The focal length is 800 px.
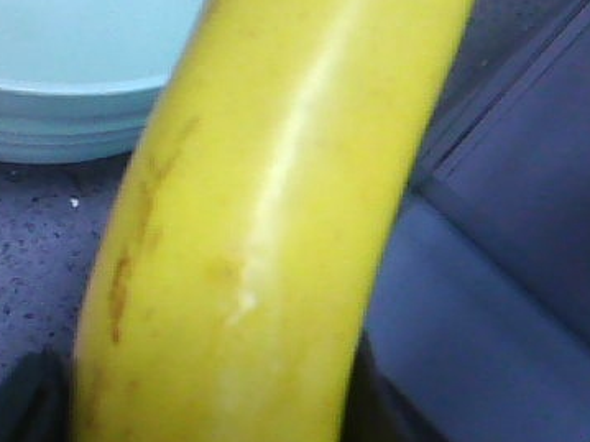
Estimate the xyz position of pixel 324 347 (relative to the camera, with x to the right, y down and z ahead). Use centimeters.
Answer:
(0.4, 1.6, 10.5)

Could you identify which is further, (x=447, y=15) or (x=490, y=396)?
(x=490, y=396)

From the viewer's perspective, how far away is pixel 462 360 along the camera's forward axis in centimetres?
31.4

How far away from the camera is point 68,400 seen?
0.362 ft

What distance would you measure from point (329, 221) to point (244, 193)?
0.012 meters

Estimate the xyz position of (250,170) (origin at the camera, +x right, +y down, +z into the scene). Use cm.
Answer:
(-0.6, -0.7, 10.3)

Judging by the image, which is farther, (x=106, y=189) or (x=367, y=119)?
(x=106, y=189)

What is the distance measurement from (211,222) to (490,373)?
0.779 ft

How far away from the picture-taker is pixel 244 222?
10.1 cm

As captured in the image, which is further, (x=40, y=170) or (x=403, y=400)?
(x=40, y=170)

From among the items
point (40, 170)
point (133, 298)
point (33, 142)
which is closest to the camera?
point (133, 298)

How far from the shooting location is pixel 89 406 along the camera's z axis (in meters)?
0.104

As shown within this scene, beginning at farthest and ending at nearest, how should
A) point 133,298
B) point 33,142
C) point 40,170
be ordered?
point 40,170, point 33,142, point 133,298

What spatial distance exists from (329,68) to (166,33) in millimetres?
229

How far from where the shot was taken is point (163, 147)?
0.108 metres

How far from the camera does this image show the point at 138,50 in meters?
0.320

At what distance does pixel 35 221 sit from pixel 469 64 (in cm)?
21.9

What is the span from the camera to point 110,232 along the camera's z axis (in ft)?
0.363

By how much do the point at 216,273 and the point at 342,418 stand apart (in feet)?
0.102

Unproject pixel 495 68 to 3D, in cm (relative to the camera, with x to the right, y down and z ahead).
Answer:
(9.4, -7.2, 39.7)

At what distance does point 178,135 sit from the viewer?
10.7 cm

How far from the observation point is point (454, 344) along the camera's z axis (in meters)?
0.316
